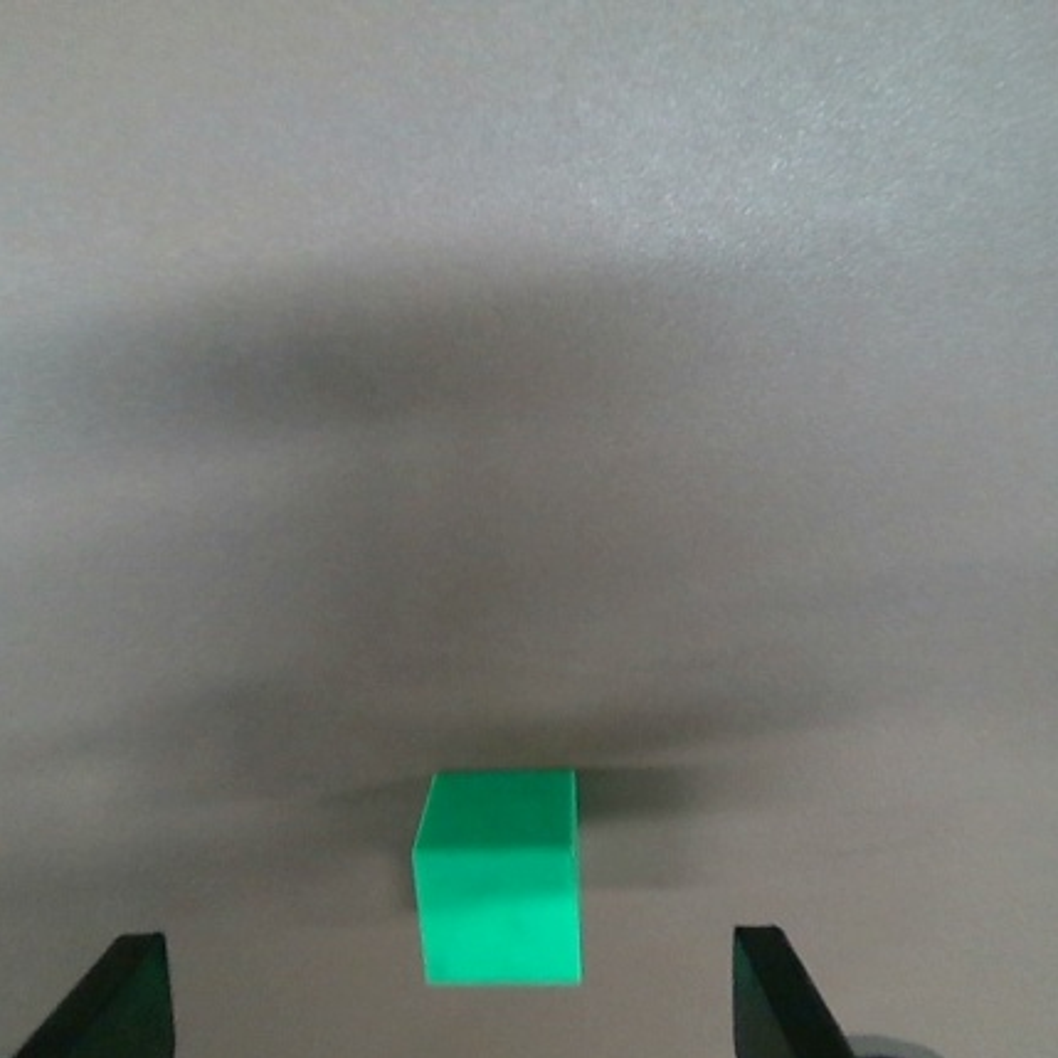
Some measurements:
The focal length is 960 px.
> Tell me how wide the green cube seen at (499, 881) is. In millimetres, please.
37
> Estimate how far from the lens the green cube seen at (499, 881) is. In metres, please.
0.210
